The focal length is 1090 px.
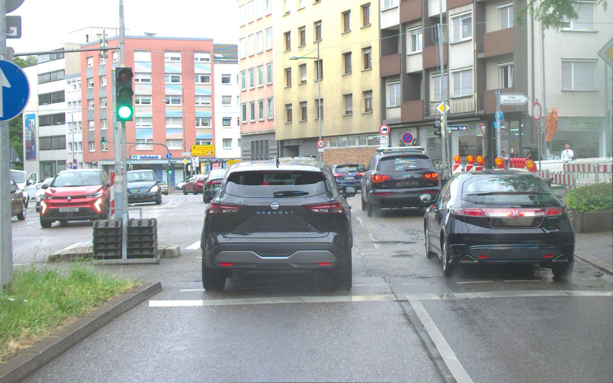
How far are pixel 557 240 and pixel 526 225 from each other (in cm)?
44

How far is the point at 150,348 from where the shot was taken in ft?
30.7

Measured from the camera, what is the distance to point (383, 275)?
598 inches

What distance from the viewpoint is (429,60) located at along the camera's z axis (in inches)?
2491

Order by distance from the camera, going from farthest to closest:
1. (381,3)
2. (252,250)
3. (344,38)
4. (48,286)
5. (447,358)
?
1. (344,38)
2. (381,3)
3. (252,250)
4. (48,286)
5. (447,358)

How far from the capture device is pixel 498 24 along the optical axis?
56.3m

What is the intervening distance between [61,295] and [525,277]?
245 inches

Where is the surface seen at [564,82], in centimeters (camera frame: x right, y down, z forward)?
(1269, -508, 5338)

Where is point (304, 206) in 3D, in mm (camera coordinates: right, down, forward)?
(2, 214, 12398)

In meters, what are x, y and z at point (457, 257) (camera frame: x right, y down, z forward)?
(2.06, 0.93, 14.68)

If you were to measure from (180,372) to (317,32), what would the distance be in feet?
239

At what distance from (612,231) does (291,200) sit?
10.0 meters

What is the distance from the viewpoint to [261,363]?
864 cm

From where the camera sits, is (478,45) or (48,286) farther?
(478,45)

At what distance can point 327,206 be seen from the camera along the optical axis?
12.5 meters

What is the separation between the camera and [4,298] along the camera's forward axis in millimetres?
9756

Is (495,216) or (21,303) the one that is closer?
(21,303)

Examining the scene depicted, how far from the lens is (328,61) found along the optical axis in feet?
259

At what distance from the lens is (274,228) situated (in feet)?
40.8

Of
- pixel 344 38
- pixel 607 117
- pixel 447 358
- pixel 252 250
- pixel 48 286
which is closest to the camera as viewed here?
pixel 447 358

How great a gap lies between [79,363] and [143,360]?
55cm

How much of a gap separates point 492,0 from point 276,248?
152ft

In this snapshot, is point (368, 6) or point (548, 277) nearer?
point (548, 277)
